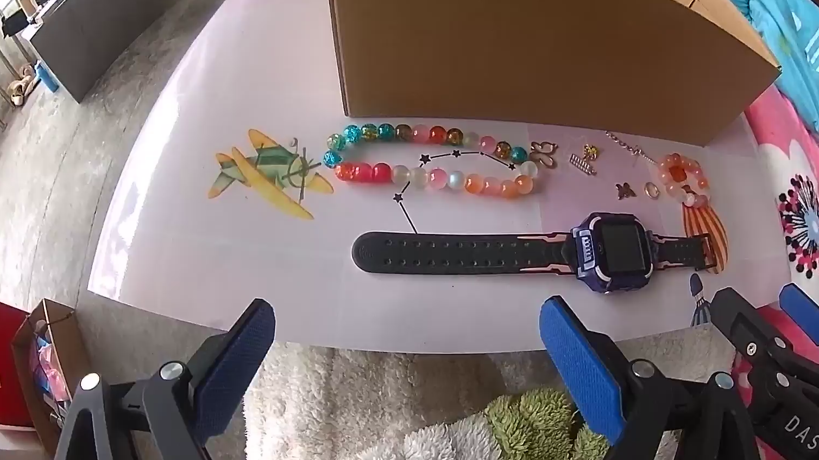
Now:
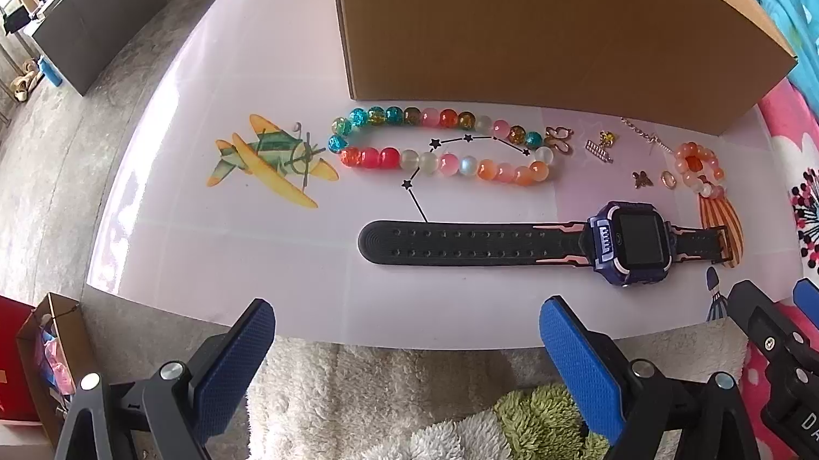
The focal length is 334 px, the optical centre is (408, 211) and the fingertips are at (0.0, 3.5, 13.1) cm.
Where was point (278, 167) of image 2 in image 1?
[276, 180]
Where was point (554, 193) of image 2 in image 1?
[539, 206]
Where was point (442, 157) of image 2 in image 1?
[431, 171]
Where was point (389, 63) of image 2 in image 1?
[382, 82]
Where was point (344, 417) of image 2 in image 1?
[339, 420]
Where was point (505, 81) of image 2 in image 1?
[489, 98]
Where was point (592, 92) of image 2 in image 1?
[574, 107]
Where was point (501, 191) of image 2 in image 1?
[487, 203]
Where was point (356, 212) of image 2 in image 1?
[349, 223]
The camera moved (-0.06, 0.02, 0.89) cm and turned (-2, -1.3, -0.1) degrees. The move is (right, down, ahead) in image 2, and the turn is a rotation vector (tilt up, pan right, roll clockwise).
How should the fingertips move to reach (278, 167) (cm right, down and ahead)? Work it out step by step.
Match in image 1: (276, 180)
Lens distortion: small
Without the rotation = (276, 180) rotated by (2, 1.3, 0.1) degrees = (284, 168)
Parallax in x = 284 − 278 = 6 px, too small to triangulate
Depth ≈ 15.5 cm
Right of the camera ≈ -6.4 cm
Down from the camera ≈ -2.2 cm
Offset = (right, down, depth) − fingertips = (-6.4, -2.2, 15.5) − (0.0, 3.5, 13.1) = (-6.4, -5.7, 2.4) cm
Between the fingers? no
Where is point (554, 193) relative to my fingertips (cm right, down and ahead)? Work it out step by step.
Match in image 1: (539, 206)
Lens distortion: small
Without the rotation = (539, 206) rotated by (2, 1.3, 0.1) degrees = (548, 194)
Parallax in x = 548 − 554 = -6 px, too small to triangulate
Depth ≈ 15.7 cm
Right of the camera ≈ 7.4 cm
Down from the camera ≈ -0.9 cm
Offset = (right, down, depth) − fingertips = (7.4, -0.9, 15.7) − (0.0, 3.5, 13.1) = (7.4, -4.4, 2.6) cm
Between the fingers? no
